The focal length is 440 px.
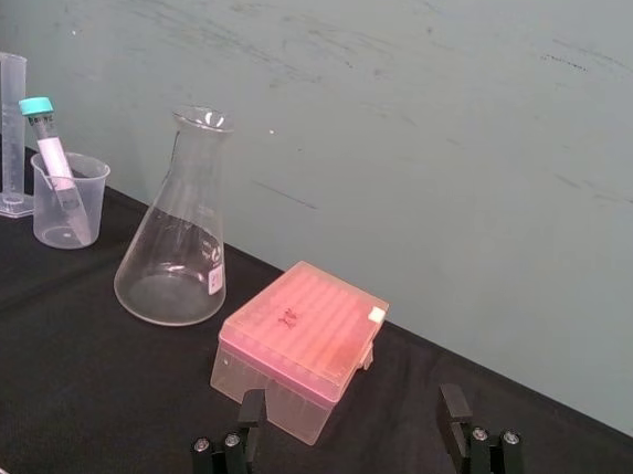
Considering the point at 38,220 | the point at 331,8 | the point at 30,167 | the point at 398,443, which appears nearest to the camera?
the point at 398,443

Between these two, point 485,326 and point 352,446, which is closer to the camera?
point 352,446

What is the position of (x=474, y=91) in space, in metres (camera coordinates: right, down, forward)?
(0.208, -0.192, 0.570)

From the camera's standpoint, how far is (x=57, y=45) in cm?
78.4

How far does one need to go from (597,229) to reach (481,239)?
0.148m

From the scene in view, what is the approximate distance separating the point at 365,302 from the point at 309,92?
16.08 inches

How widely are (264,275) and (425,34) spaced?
1.266 ft

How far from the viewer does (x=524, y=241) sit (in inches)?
23.90

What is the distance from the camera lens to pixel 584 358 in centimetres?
62.7

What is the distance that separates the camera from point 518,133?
568 mm

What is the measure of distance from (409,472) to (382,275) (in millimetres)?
431

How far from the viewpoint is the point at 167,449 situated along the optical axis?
0.800 ft

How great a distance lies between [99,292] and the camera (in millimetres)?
340

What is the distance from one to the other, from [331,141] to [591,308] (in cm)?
44.5

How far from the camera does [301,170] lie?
2.265ft

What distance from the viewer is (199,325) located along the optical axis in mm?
340

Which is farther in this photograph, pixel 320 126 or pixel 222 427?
pixel 320 126

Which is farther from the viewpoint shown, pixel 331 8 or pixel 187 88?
pixel 187 88

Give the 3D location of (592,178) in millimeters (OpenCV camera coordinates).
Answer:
(358, -76, 554)

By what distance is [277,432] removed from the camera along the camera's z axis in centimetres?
27.5

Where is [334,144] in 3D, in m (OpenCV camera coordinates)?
(0.027, -0.139, 0.658)

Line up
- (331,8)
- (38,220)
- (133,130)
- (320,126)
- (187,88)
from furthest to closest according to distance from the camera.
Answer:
(133,130), (187,88), (320,126), (331,8), (38,220)

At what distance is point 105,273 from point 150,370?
0.371 ft
